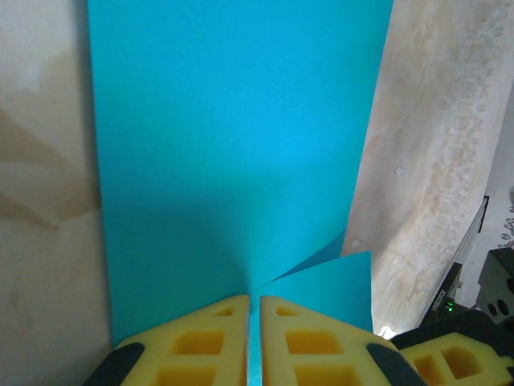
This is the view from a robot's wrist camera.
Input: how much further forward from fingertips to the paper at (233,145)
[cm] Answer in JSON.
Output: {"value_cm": 0.5}
